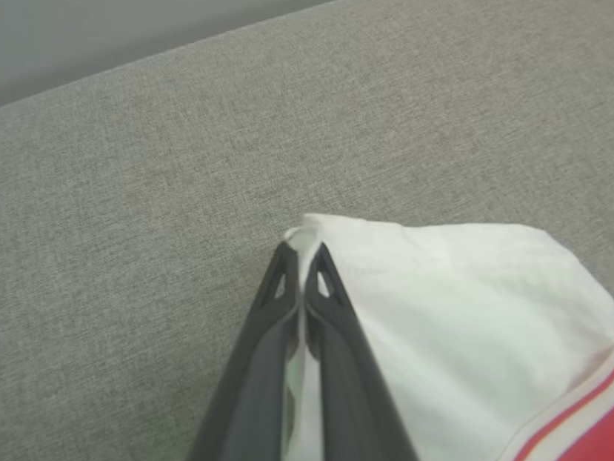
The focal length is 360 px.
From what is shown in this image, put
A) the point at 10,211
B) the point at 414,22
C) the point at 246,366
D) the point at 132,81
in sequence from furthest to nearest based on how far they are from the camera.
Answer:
the point at 414,22 → the point at 132,81 → the point at 10,211 → the point at 246,366

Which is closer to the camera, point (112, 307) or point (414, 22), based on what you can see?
point (112, 307)

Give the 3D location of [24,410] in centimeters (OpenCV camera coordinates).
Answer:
(-10.2, 6.6, 12.3)

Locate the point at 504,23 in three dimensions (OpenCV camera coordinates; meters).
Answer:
(0.114, -0.120, 0.209)

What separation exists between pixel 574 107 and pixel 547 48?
0.138 ft

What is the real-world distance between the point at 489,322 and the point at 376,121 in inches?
3.99

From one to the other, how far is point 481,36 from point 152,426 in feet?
0.81

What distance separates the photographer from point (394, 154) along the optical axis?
0.554 feet

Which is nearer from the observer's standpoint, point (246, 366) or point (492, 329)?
point (246, 366)

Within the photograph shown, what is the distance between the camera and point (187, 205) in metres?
0.15

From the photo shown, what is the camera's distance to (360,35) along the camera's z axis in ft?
0.65

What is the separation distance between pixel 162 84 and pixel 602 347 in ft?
0.72

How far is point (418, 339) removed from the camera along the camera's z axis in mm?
123

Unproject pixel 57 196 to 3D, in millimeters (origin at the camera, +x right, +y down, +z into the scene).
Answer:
(-108, -15, 150)

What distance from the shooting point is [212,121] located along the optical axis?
0.554 ft

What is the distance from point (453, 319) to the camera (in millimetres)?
126

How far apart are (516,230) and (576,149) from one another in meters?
0.07

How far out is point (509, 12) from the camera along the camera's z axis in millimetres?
212

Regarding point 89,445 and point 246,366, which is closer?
point 246,366

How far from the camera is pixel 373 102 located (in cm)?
17.9

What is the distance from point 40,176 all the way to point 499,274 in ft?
0.64

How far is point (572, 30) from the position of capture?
0.21 m

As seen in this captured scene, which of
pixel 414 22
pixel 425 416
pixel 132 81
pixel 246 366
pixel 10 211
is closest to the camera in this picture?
pixel 246 366
